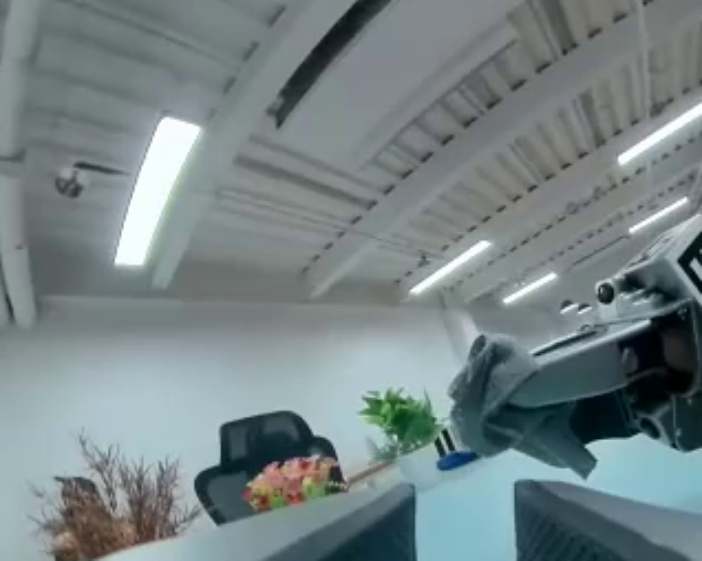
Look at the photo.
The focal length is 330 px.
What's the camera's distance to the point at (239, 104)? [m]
2.04 metres
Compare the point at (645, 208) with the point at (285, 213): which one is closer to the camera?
the point at (285, 213)
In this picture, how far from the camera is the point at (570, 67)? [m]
2.15 metres
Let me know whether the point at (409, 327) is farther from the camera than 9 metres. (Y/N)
N
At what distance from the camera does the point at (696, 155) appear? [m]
3.15 metres
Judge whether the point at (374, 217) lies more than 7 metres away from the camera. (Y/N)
N
